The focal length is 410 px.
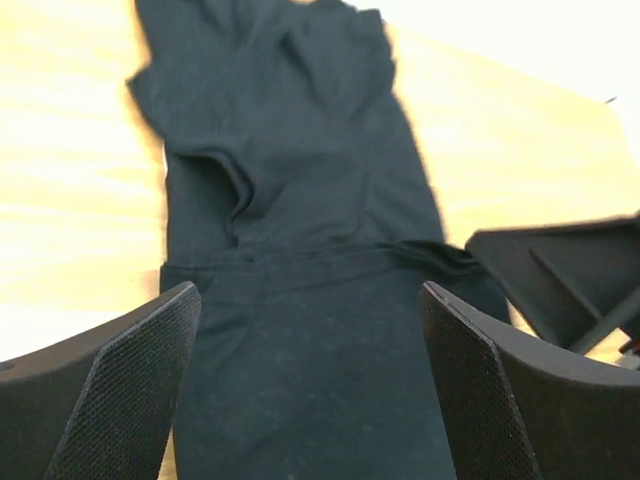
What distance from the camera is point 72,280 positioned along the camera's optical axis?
8.99 inches

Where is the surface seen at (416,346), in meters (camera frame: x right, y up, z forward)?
(0.071, -0.078, 0.301)

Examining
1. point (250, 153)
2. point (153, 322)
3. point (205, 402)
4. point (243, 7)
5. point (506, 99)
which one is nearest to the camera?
point (153, 322)

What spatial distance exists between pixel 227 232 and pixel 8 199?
0.12 metres

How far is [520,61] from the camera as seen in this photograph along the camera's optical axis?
1.903 feet

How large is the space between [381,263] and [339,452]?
134mm

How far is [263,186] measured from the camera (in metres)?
0.29

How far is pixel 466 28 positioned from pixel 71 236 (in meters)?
0.51

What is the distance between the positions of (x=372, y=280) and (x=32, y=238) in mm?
216

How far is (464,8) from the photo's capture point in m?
0.49

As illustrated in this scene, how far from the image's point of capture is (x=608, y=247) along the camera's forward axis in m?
0.17

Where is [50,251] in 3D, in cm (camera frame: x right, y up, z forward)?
(-15.1, -0.6, 22.9)

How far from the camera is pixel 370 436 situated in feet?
0.89

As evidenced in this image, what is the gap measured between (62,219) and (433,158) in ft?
1.06

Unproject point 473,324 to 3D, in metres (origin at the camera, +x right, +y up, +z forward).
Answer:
(0.038, -0.021, 0.101)

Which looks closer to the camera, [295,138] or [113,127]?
[113,127]

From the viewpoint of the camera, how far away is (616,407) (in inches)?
1.92

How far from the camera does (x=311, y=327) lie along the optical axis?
0.28 meters

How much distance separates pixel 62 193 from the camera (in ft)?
0.80

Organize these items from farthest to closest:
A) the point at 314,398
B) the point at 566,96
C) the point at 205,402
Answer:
the point at 566,96 > the point at 314,398 > the point at 205,402

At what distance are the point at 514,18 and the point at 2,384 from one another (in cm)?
62.0

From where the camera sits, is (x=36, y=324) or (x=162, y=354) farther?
(x=36, y=324)

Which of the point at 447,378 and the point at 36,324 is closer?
the point at 447,378
